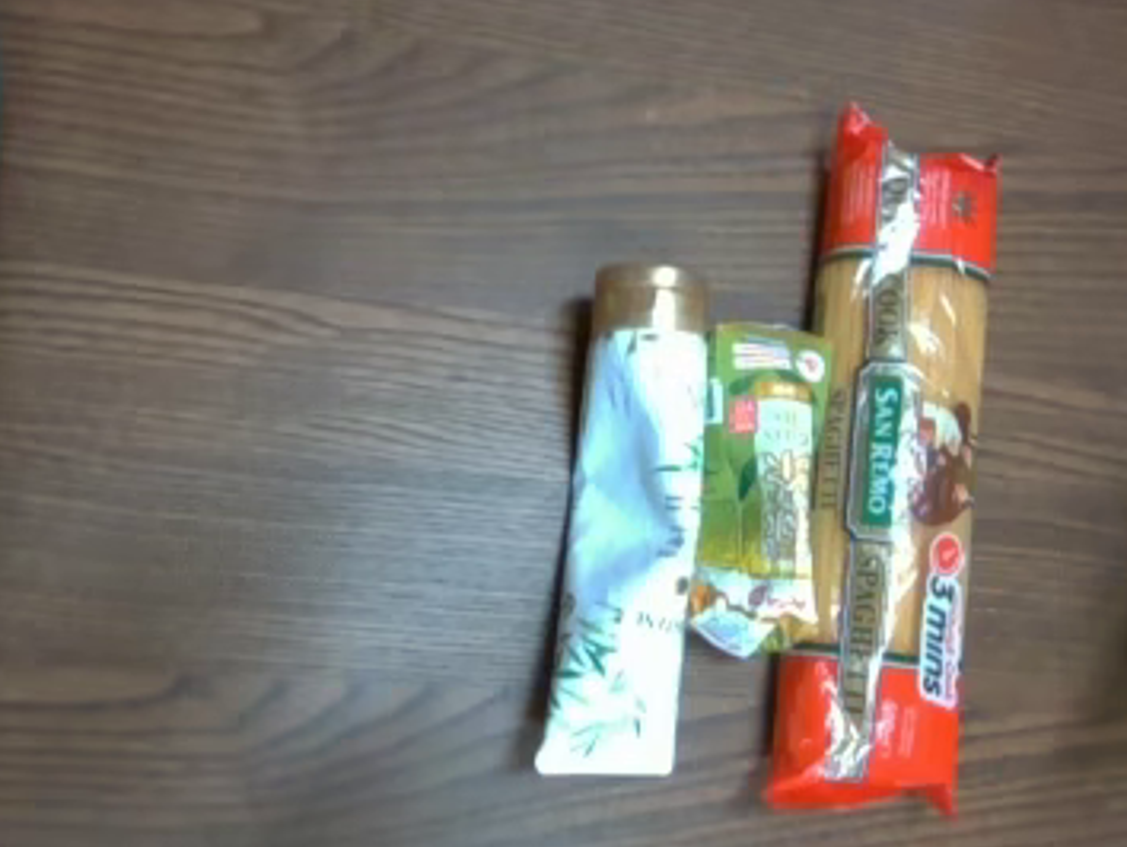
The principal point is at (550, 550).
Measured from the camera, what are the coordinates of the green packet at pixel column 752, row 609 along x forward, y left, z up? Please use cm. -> [42.7, -8.4, -2.5]
